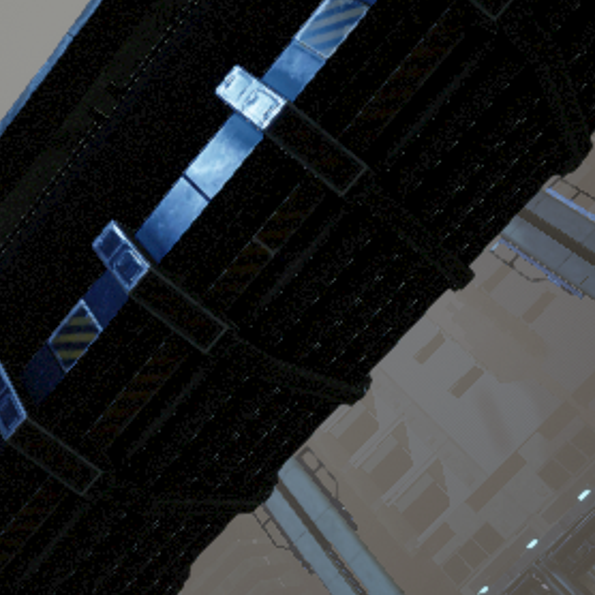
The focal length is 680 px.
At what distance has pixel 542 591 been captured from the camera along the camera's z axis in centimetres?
4955

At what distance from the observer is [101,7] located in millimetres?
4356

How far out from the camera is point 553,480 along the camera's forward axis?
88670 millimetres

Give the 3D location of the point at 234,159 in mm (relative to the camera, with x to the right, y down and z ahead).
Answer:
(-424, -898, 4316)

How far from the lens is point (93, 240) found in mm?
4725

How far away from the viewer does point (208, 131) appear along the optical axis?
15.4ft

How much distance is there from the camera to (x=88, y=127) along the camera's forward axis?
497 cm

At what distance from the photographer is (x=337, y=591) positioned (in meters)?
27.4

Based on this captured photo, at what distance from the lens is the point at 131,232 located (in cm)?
459

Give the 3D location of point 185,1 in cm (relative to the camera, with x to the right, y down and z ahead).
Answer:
(-84, -221, 480)

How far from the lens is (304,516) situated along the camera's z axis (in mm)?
28353
